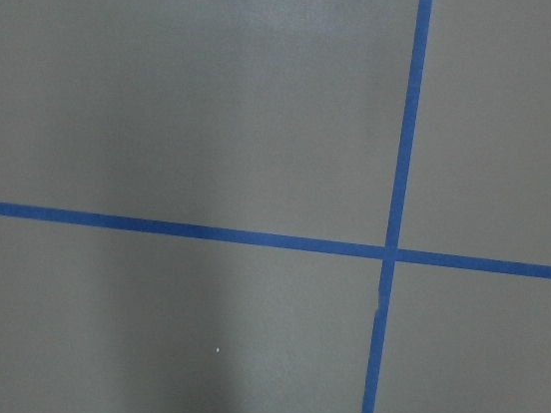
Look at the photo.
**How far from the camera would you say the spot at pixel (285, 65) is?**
34.5 cm

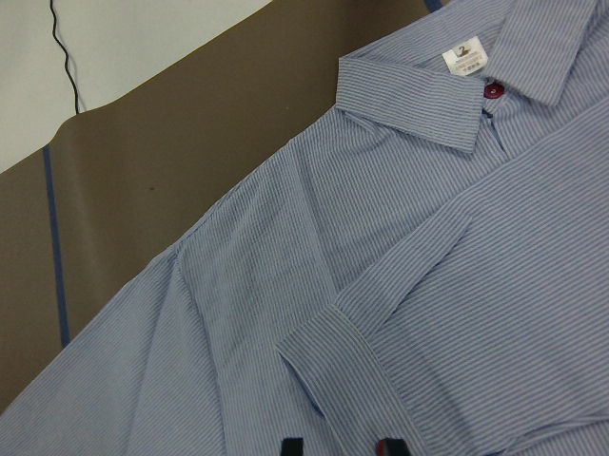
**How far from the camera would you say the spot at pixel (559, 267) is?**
25.3 cm

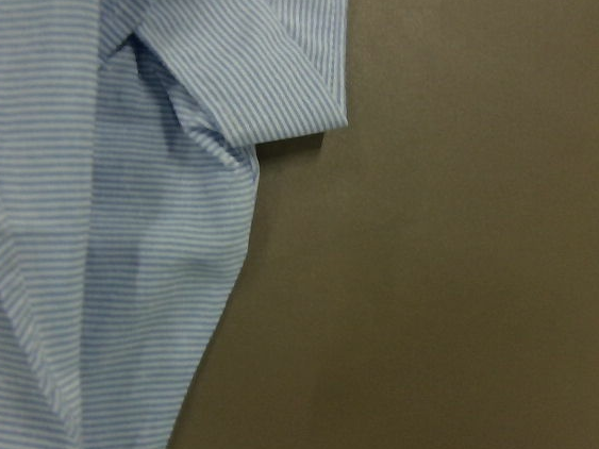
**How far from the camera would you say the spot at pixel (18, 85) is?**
15.4 cm

